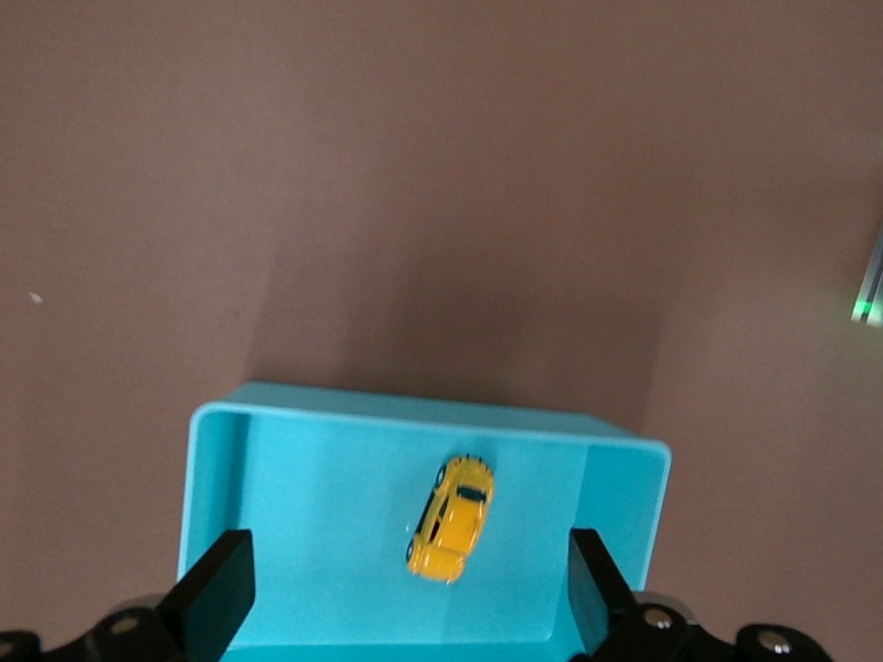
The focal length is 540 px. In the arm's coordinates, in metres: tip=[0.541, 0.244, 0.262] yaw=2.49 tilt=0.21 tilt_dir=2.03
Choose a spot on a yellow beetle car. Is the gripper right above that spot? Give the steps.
Yellow beetle car: pixel (451, 523)
Spot straight below the gripper: (369, 357)
Error right in the picture ≈ 0.055 m
Error up in the picture ≈ -0.123 m
Picture right, in the arm's axes = (cos(yaw), sin(yaw)) = (cos(2.49), sin(2.49)) = (-0.795, 0.606)
Picture up, in the arm's axes = (-sin(yaw), cos(yaw)) = (-0.606, -0.795)
Move = error right · picture right + error up · picture up = 0.055 · (-0.795, 0.606) + (-0.123) · (-0.606, -0.795) = (0.031, 0.131) m
New position = tip + move = (0.541, 0.244) + (0.031, 0.131) = (0.572, 0.375) m
Distance to move = √(0.031² + 0.131²) = 0.135 m
Lined up (within 0.02 m)? 0.135 ≥ 0.02, so no
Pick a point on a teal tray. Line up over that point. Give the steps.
Teal tray: pixel (320, 469)
Spot straight below the gripper: (369, 357)
Error right in the picture ≈ -0.042 m
Error up in the picture ≈ -0.086 m
Picture right, in the arm's axes = (cos(yaw), sin(yaw)) = (cos(2.49), sin(2.49)) = (-0.795, 0.606)
Picture up, in the arm's axes = (-sin(yaw), cos(yaw)) = (-0.606, -0.795)
Move = error right · picture right + error up · picture up = -0.042 · (-0.795, 0.606) + (-0.086) · (-0.606, -0.795) = (0.086, 0.043) m
New position = tip + move = (0.541, 0.244) + (0.086, 0.043) = (0.627, 0.287) m
Distance to move = √(0.086² + 0.043²) = 0.096 m
Lined up to begin with (within 0.02 m)? 0.096 ≥ 0.02, so no
